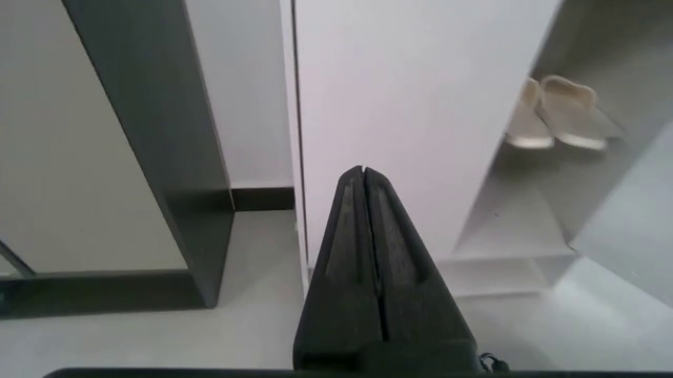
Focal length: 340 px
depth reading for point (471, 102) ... 337 millimetres
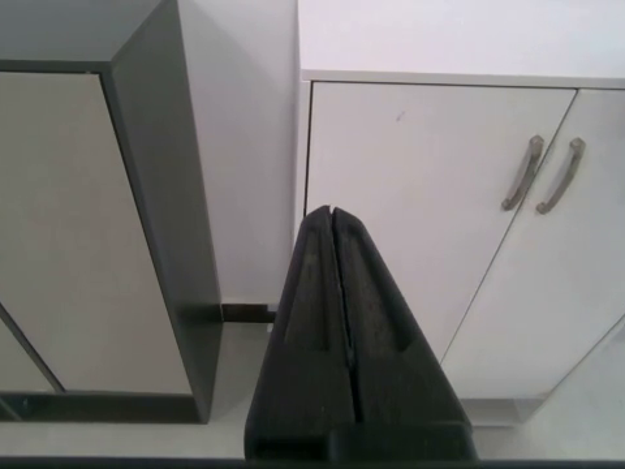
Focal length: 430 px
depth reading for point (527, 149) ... 393 millimetres
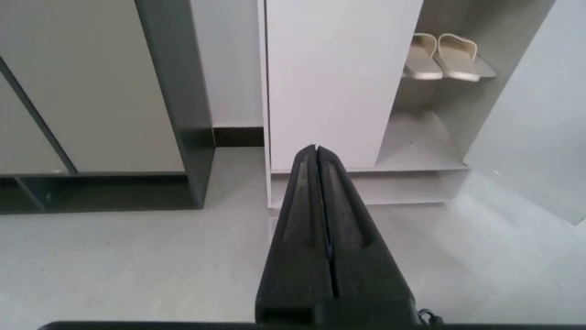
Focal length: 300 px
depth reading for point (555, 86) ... 471 millimetres
